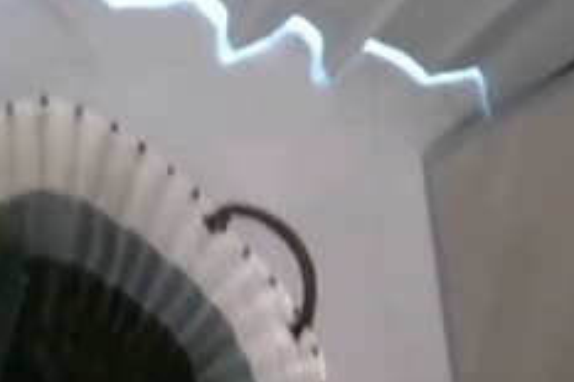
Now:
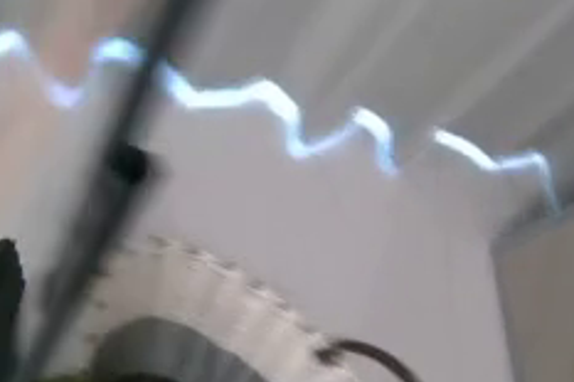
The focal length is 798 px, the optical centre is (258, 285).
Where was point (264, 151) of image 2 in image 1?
[194, 54]
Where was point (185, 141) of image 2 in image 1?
[111, 39]
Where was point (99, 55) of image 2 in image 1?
out of view
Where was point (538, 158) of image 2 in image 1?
[474, 73]
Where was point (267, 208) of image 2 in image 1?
[192, 110]
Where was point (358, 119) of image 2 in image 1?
[291, 27]
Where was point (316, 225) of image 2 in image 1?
[243, 129]
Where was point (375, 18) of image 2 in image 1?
out of view
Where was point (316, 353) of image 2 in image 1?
[206, 221]
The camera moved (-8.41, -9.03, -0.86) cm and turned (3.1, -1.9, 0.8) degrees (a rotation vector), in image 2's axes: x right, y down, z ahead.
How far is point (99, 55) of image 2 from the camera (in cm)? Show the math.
Same point in image 1: out of view, so can't triangulate
Estimated depth ≈ 126.5 cm
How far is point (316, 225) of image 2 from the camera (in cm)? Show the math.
Same point in image 1: (243, 129)
Lens distortion: small
With the camera's turn undone = (243, 129) rotated by (-3.1, 1.9, -0.8) degrees = (268, 173)
Disparity in y = 173 - 225 = -52 px
Pixels from centre = 173 - 285 = -112 px
Depth = (focal length × move down - pixels from centre × move ahead) / disparity = (798 × (-9.03) - (-112) × (-0.86)) / (-52) = (-7205.94 - 96.32) / (-52) = -7302.26 / (-52) = 140.4 cm
